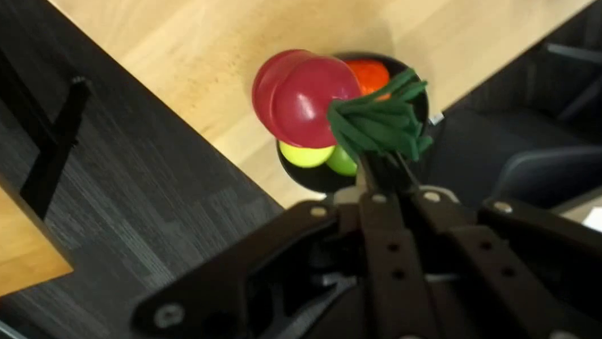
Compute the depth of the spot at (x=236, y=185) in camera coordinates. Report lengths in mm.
The camera sees the spot at (x=236, y=185) at a depth of 1404 millimeters.
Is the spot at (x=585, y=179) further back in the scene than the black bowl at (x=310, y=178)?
Yes.
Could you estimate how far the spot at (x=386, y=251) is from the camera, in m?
The spot at (x=386, y=251) sits 0.093 meters from the camera.
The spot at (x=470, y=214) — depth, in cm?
The spot at (x=470, y=214) has a depth from the camera of 12.0 centimeters.
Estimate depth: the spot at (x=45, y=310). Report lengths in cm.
The spot at (x=45, y=310) has a depth from the camera of 153.2 centimeters.
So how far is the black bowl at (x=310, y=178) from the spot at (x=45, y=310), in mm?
The spot at (x=45, y=310) lies at a distance from the black bowl at (x=310, y=178) of about 1502 millimeters.
